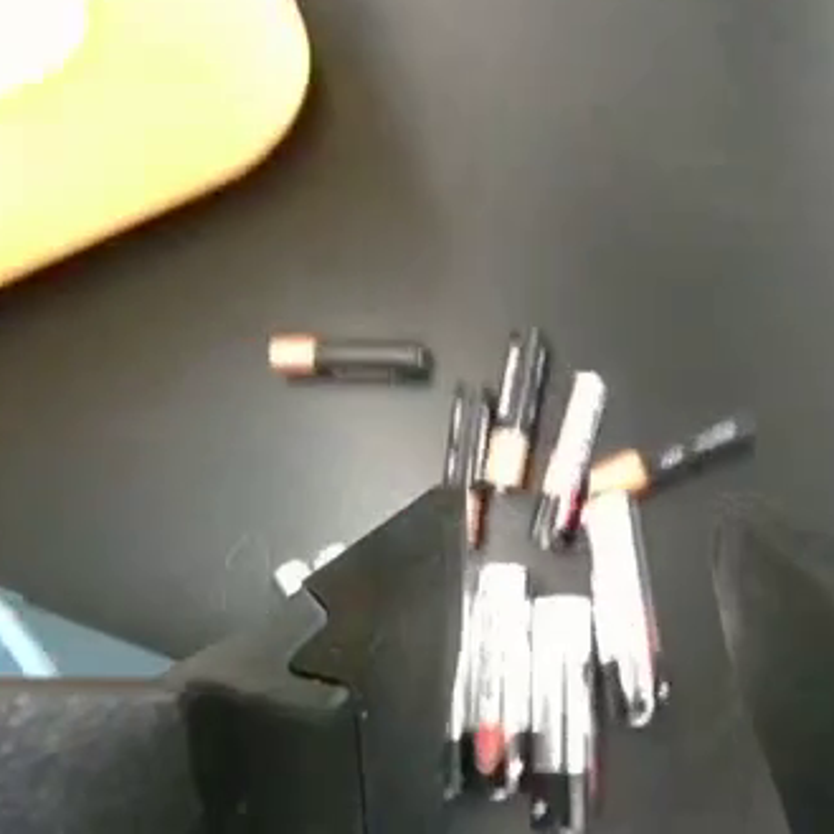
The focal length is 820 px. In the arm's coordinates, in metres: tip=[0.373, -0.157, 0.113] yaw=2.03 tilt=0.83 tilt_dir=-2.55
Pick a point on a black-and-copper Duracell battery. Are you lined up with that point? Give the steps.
Black-and-copper Duracell battery: pixel (302, 356)
Going straight down, the gripper lands at: (622, 648)
Gap right in the picture ≈ -0.082 m
Gap up in the picture ≈ 0.080 m
Picture right, in the arm's axes = (cos(yaw), sin(yaw)) = (cos(2.03), sin(2.03)) = (-0.443, 0.896)
Picture up, in the arm's axes = (-sin(yaw), cos(yaw)) = (-0.896, -0.443)
Move = gap right · picture right + gap up · picture up = -0.082 · (-0.443, 0.896) + 0.080 · (-0.896, -0.443) = (-0.035, -0.109) m
Target = tip + move = (0.373, -0.157) + (-0.035, -0.109) = (0.338, -0.266) m
Distance to move = √((-0.035)² + (-0.109)²) = 0.114 m
Lined up (within 0.02 m)? 0.114 ≥ 0.02, so no
